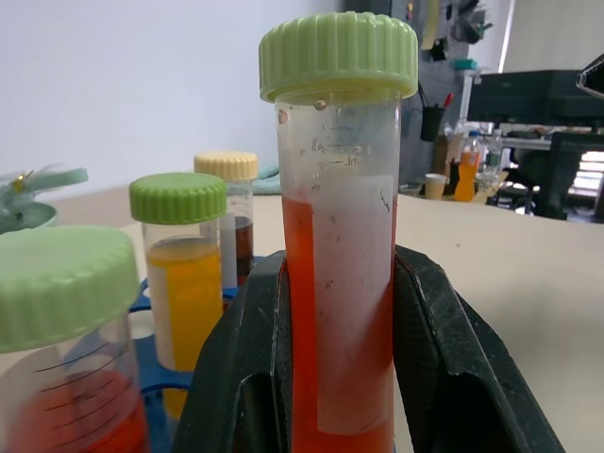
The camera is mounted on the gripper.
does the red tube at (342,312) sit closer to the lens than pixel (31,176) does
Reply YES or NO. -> YES
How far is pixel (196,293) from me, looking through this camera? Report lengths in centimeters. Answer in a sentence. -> Looking through the camera, pixel (196,293) is about 14.6 centimeters away.
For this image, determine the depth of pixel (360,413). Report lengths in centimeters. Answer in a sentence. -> The estimated depth of pixel (360,413) from the camera is 8.6 centimeters.
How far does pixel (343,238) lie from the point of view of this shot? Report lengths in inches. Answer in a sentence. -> Pixel (343,238) lies at roughly 3.0 inches from the camera.
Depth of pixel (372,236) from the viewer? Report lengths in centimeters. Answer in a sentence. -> The estimated depth of pixel (372,236) from the camera is 7.7 centimeters.
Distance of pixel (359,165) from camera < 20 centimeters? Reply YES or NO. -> YES
